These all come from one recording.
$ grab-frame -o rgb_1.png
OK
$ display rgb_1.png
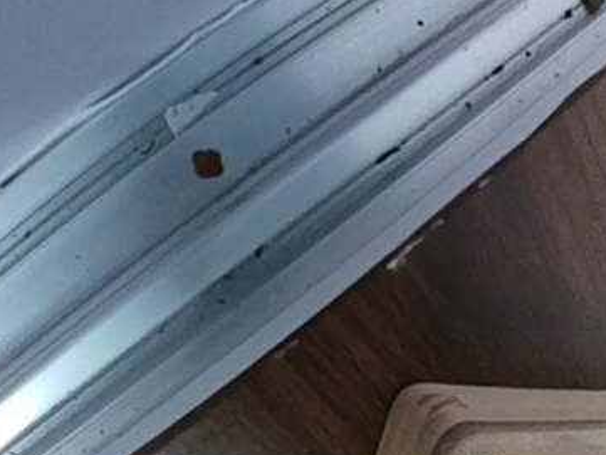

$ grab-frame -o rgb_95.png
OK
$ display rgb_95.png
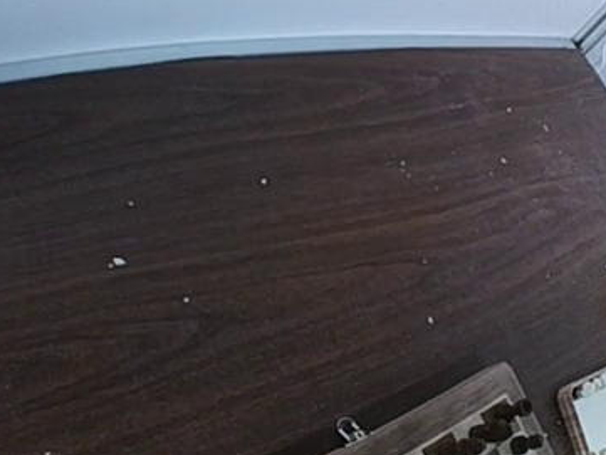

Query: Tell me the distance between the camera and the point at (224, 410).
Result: 0.366 meters
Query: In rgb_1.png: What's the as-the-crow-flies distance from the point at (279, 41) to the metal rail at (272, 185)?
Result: 0.048 meters
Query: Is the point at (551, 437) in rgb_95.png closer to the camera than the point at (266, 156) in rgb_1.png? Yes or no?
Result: No
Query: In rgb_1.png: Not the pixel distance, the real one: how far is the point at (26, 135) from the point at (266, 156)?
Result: 0.067 meters
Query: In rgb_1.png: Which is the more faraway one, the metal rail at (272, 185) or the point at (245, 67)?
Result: The point at (245, 67)
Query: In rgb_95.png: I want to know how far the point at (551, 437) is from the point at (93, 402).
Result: 0.377 meters
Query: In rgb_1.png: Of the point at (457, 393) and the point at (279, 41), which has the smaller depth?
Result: The point at (457, 393)
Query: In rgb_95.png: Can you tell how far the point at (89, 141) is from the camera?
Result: 0.419 meters
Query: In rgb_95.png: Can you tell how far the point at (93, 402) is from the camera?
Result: 0.337 meters
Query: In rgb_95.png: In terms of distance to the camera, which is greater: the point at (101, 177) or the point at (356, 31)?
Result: The point at (356, 31)
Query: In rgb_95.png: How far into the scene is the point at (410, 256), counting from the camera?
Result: 0.480 meters
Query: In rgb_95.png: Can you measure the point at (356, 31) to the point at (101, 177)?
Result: 0.337 meters
